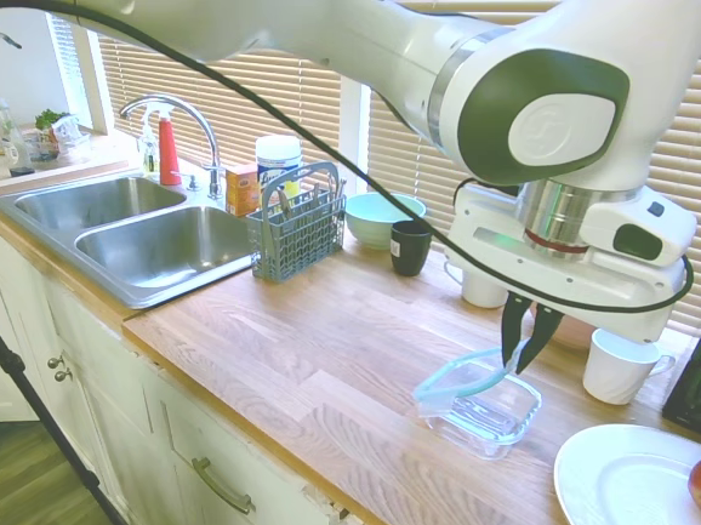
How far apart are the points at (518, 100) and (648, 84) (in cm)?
9.6
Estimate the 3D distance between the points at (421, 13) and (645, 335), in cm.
31.1
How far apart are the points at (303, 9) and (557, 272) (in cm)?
29.4
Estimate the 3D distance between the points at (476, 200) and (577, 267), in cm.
10.4
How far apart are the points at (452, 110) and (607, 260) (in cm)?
18.2
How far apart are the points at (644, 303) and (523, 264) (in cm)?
9.7
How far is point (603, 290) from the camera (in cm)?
38.9
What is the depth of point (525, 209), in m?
0.390
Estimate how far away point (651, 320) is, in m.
0.372
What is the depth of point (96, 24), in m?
0.235
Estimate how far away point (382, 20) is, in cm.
35.0
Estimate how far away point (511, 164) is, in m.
0.300
